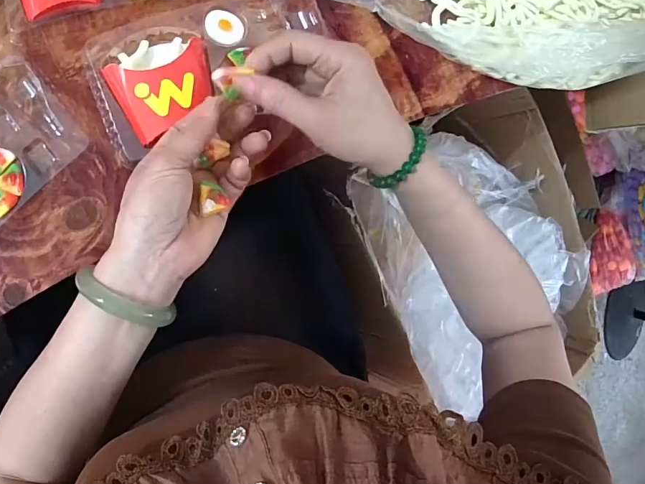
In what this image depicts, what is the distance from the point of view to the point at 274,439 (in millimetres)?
207

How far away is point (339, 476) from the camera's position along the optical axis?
196 mm

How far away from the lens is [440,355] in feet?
1.986

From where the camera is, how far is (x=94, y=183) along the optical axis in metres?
0.314

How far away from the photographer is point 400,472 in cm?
20.3

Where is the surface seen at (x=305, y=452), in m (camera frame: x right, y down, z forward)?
(-0.006, 0.105, 0.203)

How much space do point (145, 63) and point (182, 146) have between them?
0.118 meters

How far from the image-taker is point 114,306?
251 mm

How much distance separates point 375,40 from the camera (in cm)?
40.0

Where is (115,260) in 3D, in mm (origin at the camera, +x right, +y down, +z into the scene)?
(-124, 8, 245)

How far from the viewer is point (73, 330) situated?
246 millimetres

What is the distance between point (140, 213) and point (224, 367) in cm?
21.1

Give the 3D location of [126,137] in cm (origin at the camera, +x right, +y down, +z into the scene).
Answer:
(-14.4, -8.5, 30.6)

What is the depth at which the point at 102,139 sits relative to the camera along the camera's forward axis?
1.021ft
